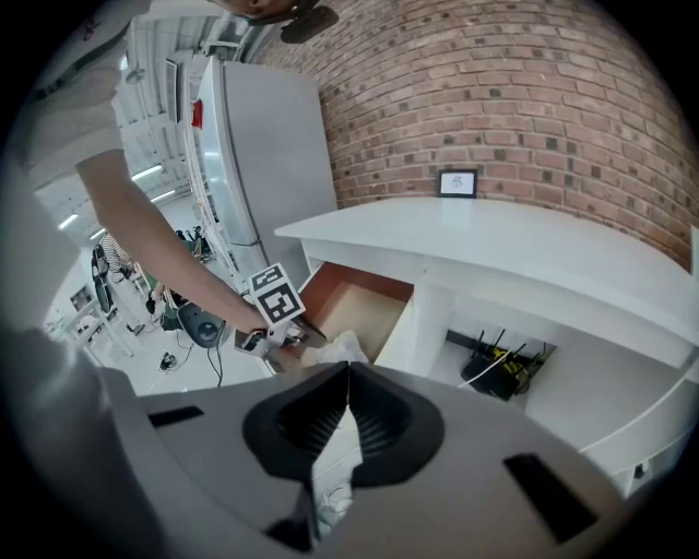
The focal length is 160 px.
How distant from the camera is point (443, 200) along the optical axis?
1.676ft

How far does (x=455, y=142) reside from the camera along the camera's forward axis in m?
0.46

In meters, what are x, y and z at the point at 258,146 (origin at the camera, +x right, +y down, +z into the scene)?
(-0.380, -0.537, 0.510)

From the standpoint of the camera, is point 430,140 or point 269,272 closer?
point 269,272

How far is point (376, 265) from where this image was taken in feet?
0.93

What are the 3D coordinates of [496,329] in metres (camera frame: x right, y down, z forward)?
(0.697, 0.242, 0.630)

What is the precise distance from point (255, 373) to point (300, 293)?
949 mm

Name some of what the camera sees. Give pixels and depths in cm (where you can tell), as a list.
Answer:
- wad [340, 347]
- drawer [352, 302]: 46.2 cm

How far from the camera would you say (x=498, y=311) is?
59.5cm

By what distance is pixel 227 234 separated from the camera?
80.7cm

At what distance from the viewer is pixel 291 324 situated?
0.27 metres

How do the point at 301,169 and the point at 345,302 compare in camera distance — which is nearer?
the point at 345,302

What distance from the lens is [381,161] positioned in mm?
693

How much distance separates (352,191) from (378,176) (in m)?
0.20

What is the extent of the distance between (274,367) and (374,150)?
931mm

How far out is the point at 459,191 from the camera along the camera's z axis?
1.723 ft

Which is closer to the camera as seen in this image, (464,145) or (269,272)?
(269,272)

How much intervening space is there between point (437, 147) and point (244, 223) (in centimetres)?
82.8
